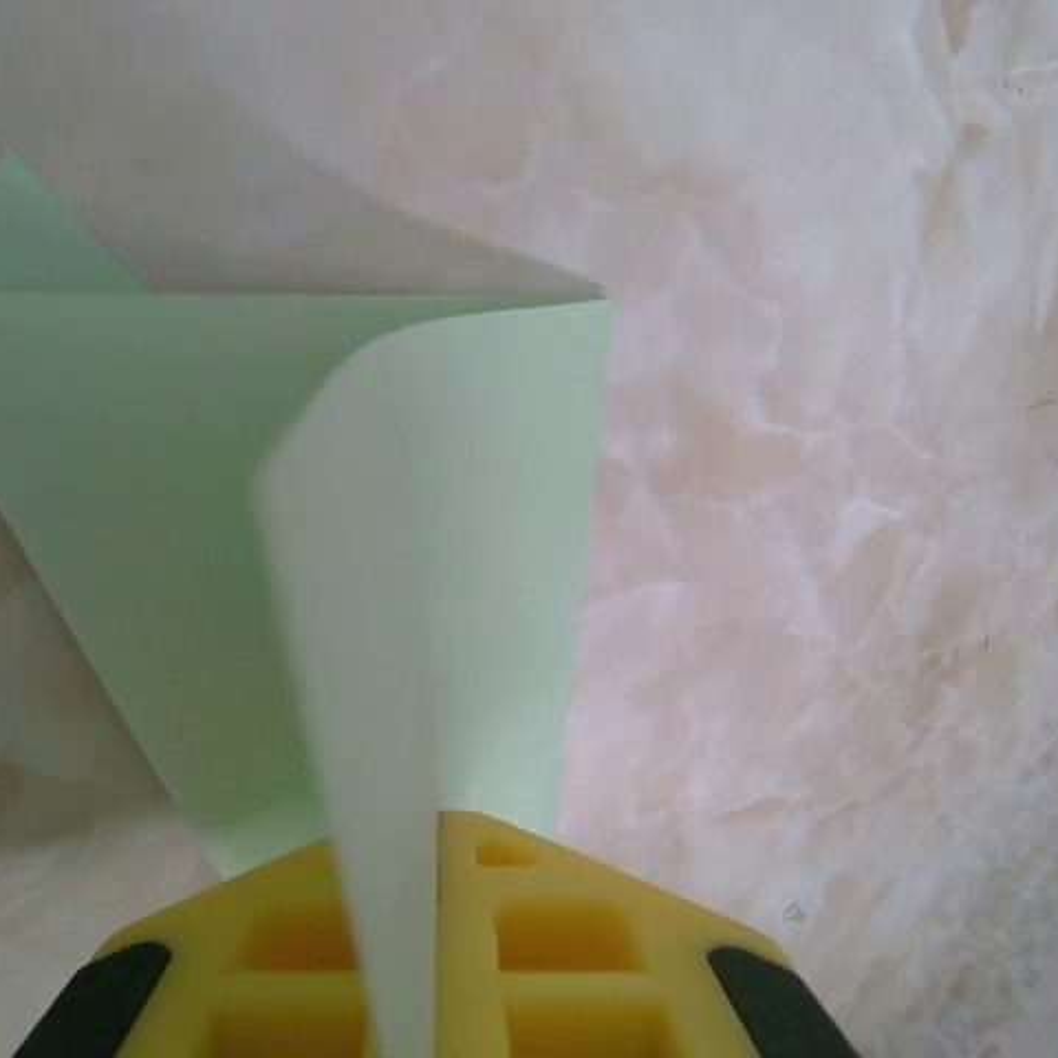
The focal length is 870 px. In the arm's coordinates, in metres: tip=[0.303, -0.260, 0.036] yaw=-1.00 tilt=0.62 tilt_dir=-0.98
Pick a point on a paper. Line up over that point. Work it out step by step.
Paper: at (117, 413)
Spot straight below the gripper: (354, 761)
Error right in the picture ≈ -0.021 m
Error up in the picture ≈ 0.048 m
Picture right, in the arm's axes = (cos(yaw), sin(yaw)) = (cos(-1.00), sin(-1.00)) = (0.540, -0.841)
Picture up, in the arm's axes = (-sin(yaw), cos(yaw)) = (0.841, 0.540)
Move = error right × picture right + error up × picture up = -0.021 × (0.540, -0.841) + 0.048 × (0.841, 0.540) = (0.029, 0.044) m
Goal = tip + move = (0.303, -0.260) + (0.029, 0.044) = (0.332, -0.216) m
Length of the move = √(0.029² + 0.044²) = 0.053 m
Lined up before the move (within 0.02 m)? 0.053 ≥ 0.02, so no
